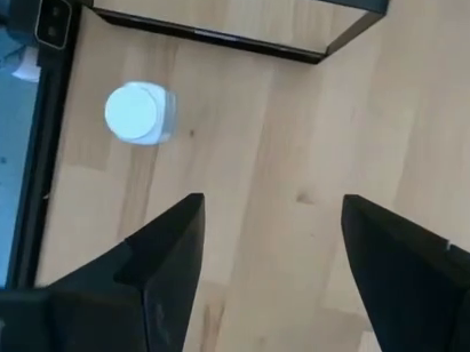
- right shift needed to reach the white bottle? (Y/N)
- N
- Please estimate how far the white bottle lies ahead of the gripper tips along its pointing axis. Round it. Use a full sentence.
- Along where the gripper points, the separation between its tips and the white bottle is 17 centimetres.
